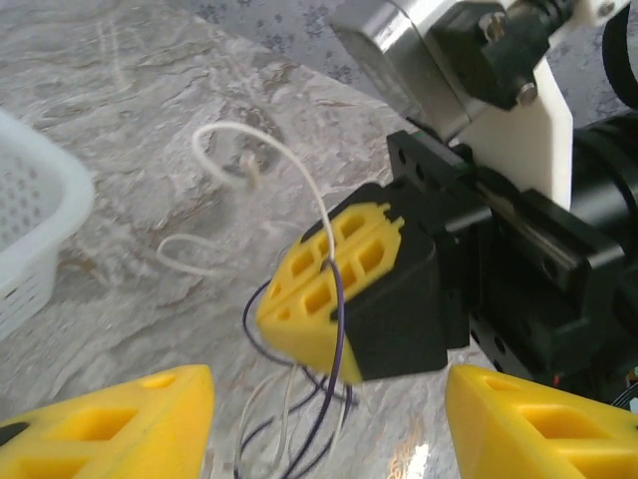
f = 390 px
Question: Please report how much more distance separates the camera from the surface at (307, 220) than from the surface at (512, 311). (Unit: inches) Tell me briefly.
Answer: 9.7 inches behind.

Question: Please report how much more distance separates the camera from the surface at (229, 99) than from the surface at (361, 295). (Unit: inches) Tell me briefly.
Answer: 12.8 inches behind.

Question: Please report how much more distance separates the camera from the surface at (65, 371) than from the surface at (478, 305). (Unit: inches) Tell me briefly.
Answer: 4.1 inches behind.

